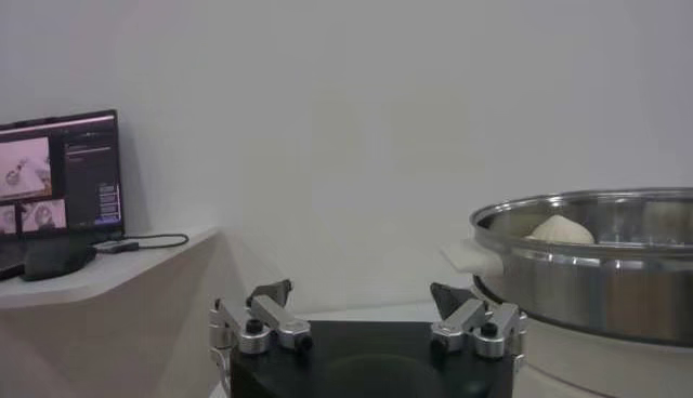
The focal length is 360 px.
[INFO] camera depth of pixel 280,77: 68.9 centimeters
[INFO] camera depth of pixel 310,18: 67.3 centimeters
[INFO] pixel 440,215 to pixel 616,213 depth separation: 22.1 centimeters
[INFO] pixel 312,37 distance to camera: 67.6 centimeters
[INFO] pixel 276,266 z distance from camera: 73.6 centimeters
[INFO] sensor-to-pixel 147,146 distance: 72.9 centimeters
[INFO] 3D distance between pixel 440,215 and pixel 147,146: 60.9 centimeters
